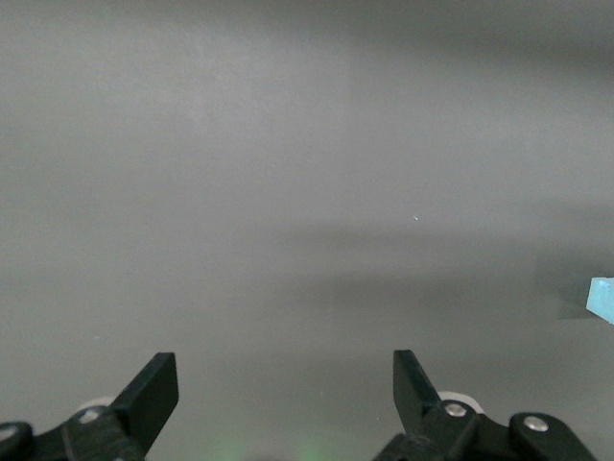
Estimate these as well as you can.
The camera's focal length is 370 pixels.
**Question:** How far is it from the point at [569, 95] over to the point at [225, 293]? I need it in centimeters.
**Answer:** About 60.4 centimeters apart.

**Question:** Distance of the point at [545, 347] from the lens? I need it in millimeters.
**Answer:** 652 millimeters, roughly.

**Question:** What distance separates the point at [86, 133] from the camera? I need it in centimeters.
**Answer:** 52.5 centimeters from the camera.

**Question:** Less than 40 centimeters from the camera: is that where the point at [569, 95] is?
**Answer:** no

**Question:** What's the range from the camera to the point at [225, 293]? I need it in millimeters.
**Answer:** That's 593 millimeters.

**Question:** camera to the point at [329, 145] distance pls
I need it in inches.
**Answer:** 21.6 inches, roughly.

